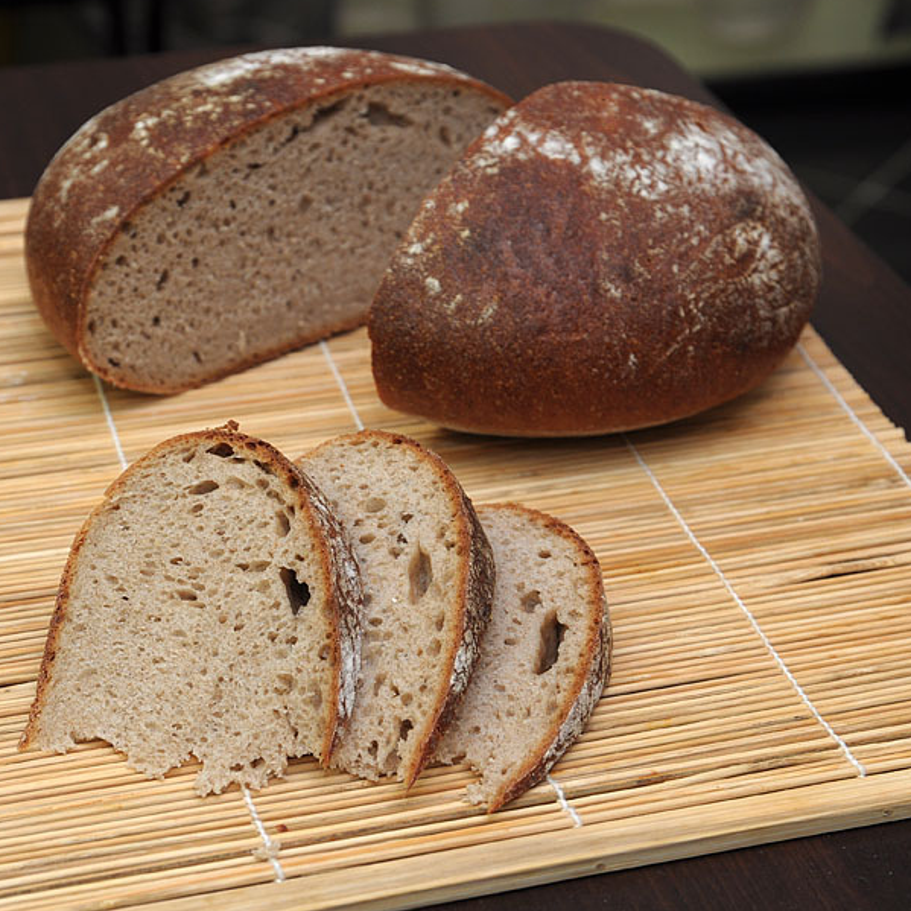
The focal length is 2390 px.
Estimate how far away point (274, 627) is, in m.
0.76
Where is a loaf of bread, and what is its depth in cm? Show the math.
Position in the image: (239, 207)
Edge pixels: (43, 312), (481, 84)
Apparent size = √((481 - 43)² + (312 - 84)²) = 494 px
Physical size ≈ 19.0 cm
Depth = focal length × physical size / apparent size = 2390 × 19.0 / 494 = 91.9 cm
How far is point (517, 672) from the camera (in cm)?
76.8
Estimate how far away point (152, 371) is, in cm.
91.8
